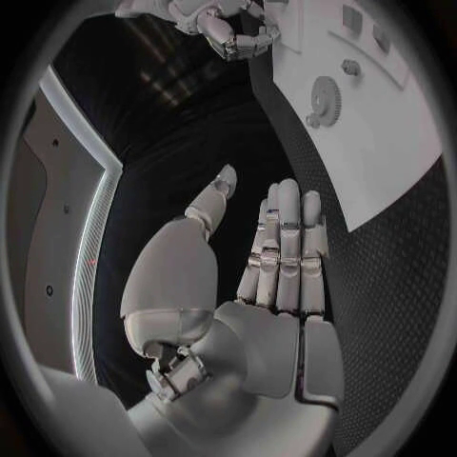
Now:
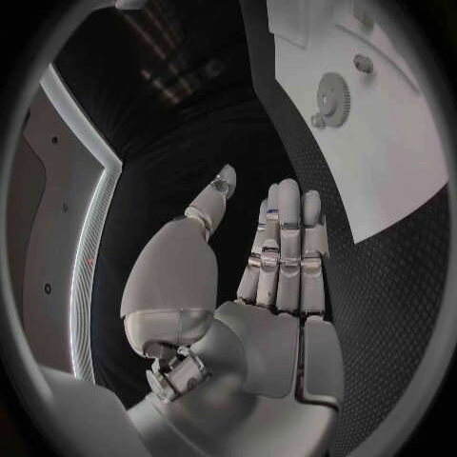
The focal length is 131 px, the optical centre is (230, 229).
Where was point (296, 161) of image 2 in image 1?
[293, 159]
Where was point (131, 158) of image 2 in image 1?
[131, 160]
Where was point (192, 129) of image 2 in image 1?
[192, 130]
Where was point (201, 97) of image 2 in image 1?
[200, 99]
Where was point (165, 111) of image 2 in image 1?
[164, 113]
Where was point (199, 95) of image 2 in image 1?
[198, 97]
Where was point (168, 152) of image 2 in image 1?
[168, 154]
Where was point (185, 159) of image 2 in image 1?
[185, 160]
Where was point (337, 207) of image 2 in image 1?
[332, 201]
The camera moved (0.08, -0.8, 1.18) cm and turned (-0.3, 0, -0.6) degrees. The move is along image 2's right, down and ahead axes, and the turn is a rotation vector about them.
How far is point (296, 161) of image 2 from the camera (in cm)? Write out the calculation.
In image 1: (293, 159)
Lens distortion: too large to triangulate
Depth by eye: about 28.9 cm
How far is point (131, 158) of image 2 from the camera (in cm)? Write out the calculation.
In image 1: (131, 160)
Lens distortion: too large to triangulate
Depth by eye: about 148.9 cm
